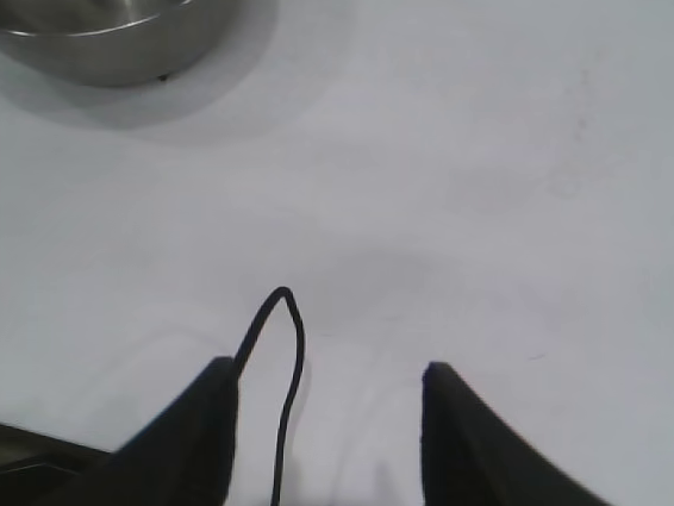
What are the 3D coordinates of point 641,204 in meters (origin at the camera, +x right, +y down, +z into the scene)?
(0.165, -0.027, 0.335)

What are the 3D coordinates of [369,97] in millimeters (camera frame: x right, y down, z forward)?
(19, -92, 357)

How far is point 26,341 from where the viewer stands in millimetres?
290

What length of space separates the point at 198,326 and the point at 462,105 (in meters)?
0.20

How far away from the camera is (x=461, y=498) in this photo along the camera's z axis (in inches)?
3.73

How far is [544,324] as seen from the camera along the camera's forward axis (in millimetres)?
304

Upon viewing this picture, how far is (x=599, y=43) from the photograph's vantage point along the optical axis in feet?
1.25

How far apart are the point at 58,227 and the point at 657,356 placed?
0.30 meters

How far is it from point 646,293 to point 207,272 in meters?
0.22

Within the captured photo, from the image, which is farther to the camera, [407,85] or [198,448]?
[407,85]

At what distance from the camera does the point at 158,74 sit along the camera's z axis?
33.2 centimetres

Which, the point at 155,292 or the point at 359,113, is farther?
the point at 359,113

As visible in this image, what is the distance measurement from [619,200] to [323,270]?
0.548ft

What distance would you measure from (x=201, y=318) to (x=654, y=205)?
248 millimetres

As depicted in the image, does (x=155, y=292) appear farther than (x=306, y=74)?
No

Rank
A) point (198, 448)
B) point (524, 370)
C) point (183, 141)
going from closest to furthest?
point (198, 448) < point (524, 370) < point (183, 141)

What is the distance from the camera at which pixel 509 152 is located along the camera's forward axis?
345 millimetres

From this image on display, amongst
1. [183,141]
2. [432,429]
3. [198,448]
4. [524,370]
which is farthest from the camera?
[183,141]

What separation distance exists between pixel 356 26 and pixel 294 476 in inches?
10.40

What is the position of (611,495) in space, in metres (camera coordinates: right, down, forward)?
(0.121, 0.107, 0.273)

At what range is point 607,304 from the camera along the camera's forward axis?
1.018 ft

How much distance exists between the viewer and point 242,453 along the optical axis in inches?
10.79

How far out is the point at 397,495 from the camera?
10.60 inches
